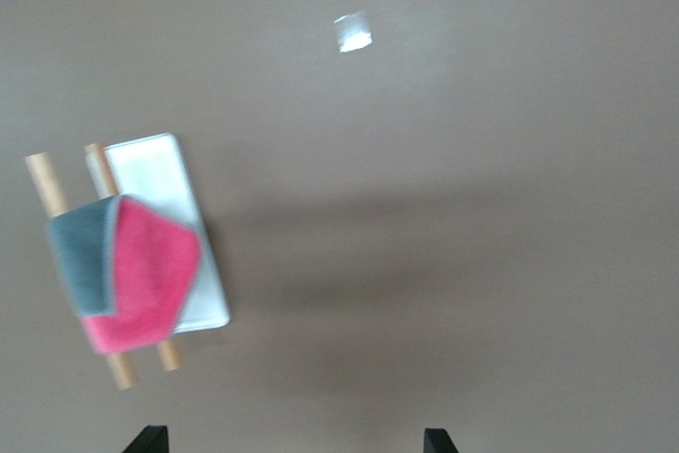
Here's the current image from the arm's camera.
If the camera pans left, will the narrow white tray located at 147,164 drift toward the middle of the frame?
yes
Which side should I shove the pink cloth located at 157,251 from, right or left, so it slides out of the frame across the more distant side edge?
left
